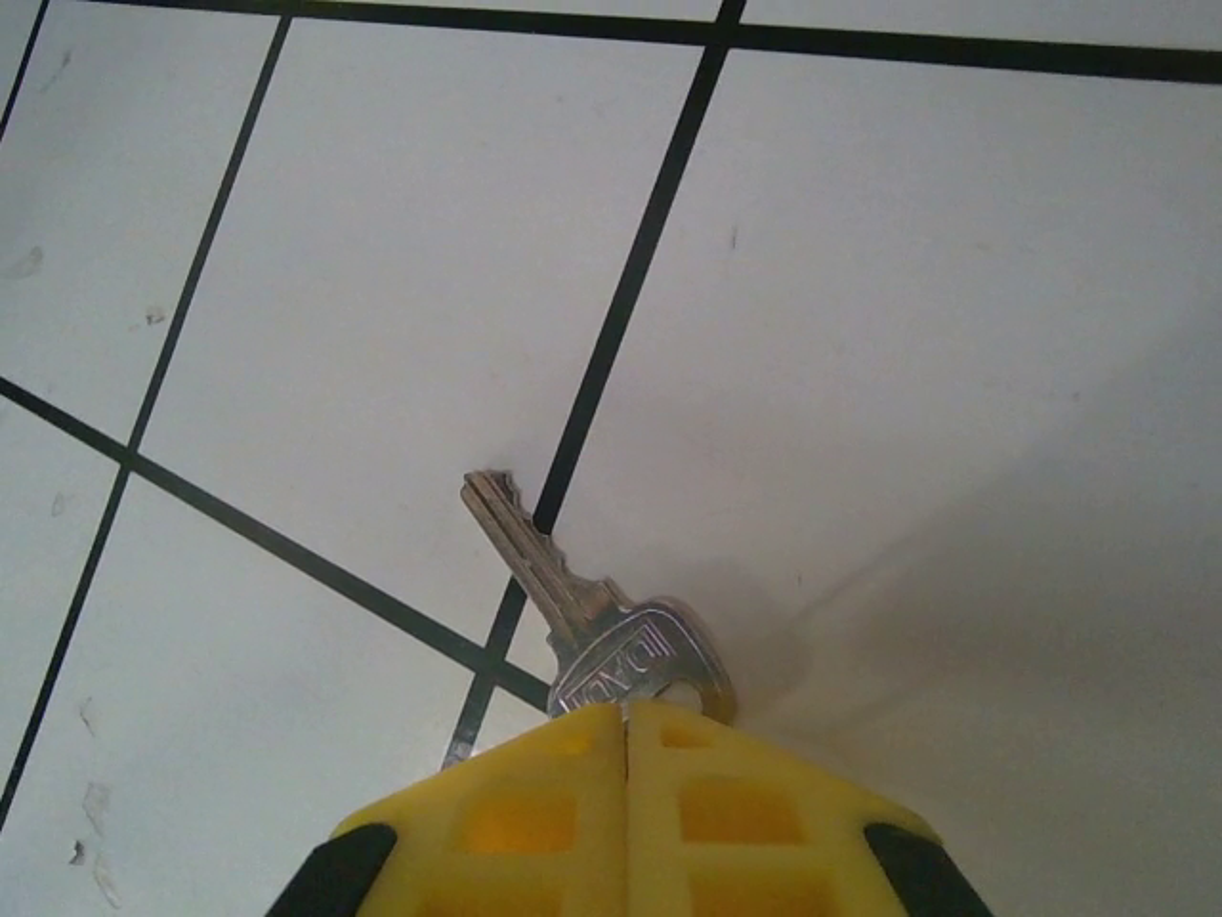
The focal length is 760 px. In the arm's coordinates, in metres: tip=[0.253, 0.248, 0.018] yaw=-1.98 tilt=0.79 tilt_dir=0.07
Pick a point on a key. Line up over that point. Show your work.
Key: at (573, 597)
Where the gripper would land: (653, 736)
Error right in the picture ≈ -0.012 m
Error up in the picture ≈ 0.019 m
Picture right, in the arm's axes = (cos(yaw), sin(yaw)) = (cos(-1.98), sin(-1.98)) = (-0.398, -0.917)
Picture up, in the arm's axes = (-sin(yaw), cos(yaw)) = (0.917, -0.398)
Move = error right × picture right + error up × picture up = -0.012 × (-0.398, -0.917) + 0.019 × (0.917, -0.398) = (0.022, 0.003) m
New position = tip + move = (0.253, 0.248) + (0.022, 0.003) = (0.275, 0.251) m
Distance to move = √(0.022² + 0.003²) = 0.022 m
Lined up to begin with (within 0.02 m)? 0.022 ≥ 0.02, so no
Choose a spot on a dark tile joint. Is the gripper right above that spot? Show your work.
Dark tile joint: at (617, 327)
Where the gripper would land: (653, 736)
Error right in the picture ≈ -0.002 m
Error up in the picture ≈ 0.058 m
Picture right, in the arm's axes = (cos(yaw), sin(yaw)) = (cos(-1.98), sin(-1.98)) = (-0.398, -0.917)
Picture up, in the arm's axes = (-sin(yaw), cos(yaw)) = (0.917, -0.398)
Move = error right × picture right + error up × picture up = -0.002 × (-0.398, -0.917) + 0.058 × (0.917, -0.398) = (0.054, -0.021) m
New position = tip + move = (0.253, 0.248) + (0.054, -0.021) = (0.307, 0.227) m
Distance to move = √(0.054² + (-0.021)²) = 0.058 m
Lined up (within 0.02 m)? 0.058 ≥ 0.02, so no
